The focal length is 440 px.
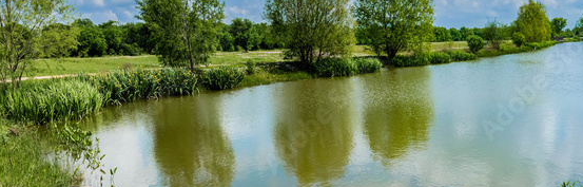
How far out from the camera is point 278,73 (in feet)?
92.8

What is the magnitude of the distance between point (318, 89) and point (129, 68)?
964cm

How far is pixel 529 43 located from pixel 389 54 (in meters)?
33.0

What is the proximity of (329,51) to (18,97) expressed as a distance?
2024 centimetres

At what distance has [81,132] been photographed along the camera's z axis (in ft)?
30.3

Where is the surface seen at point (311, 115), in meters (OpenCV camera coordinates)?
(0.62, 0.74, 14.75)

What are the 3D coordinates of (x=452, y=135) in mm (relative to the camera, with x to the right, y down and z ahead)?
(3926, 1042, 11238)

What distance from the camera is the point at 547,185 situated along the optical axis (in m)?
7.55

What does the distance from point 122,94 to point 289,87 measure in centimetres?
892

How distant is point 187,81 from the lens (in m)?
20.8

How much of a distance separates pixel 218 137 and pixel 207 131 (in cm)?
94

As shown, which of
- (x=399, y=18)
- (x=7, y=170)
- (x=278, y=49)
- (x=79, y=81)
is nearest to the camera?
(x=7, y=170)

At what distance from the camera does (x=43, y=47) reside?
15.5 meters

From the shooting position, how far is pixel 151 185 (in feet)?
25.2

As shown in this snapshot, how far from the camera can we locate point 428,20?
3668 centimetres

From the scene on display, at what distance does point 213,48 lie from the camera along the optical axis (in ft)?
79.5

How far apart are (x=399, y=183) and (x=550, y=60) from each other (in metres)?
36.6

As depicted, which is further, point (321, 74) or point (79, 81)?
point (321, 74)

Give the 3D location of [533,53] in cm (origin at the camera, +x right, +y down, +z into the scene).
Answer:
(2724, -452, 5263)

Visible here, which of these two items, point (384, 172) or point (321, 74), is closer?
point (384, 172)

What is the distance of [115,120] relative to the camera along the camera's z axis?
13940 millimetres

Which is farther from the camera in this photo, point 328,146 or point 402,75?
point 402,75

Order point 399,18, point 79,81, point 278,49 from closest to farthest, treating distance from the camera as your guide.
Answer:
1. point 79,81
2. point 399,18
3. point 278,49
